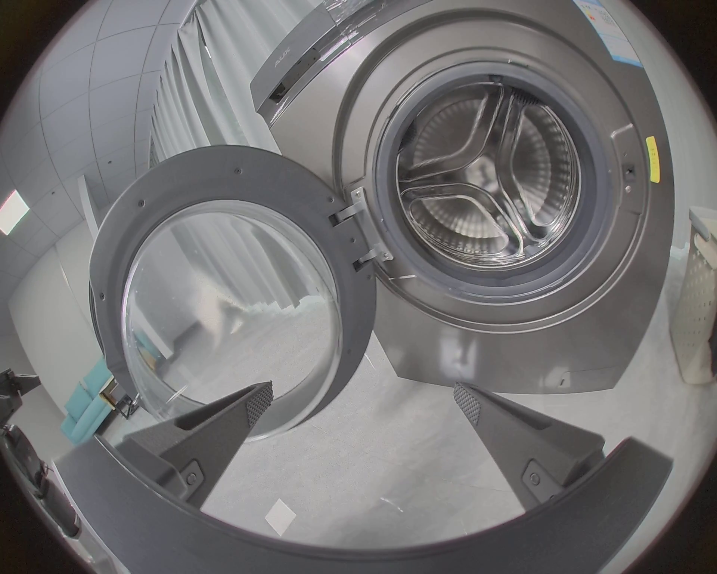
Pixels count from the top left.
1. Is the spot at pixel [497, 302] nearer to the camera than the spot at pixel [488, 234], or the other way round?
the spot at pixel [497, 302]
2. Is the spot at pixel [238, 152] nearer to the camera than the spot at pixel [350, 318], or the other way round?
the spot at pixel [238, 152]
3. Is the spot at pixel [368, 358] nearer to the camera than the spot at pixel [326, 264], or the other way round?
the spot at pixel [326, 264]
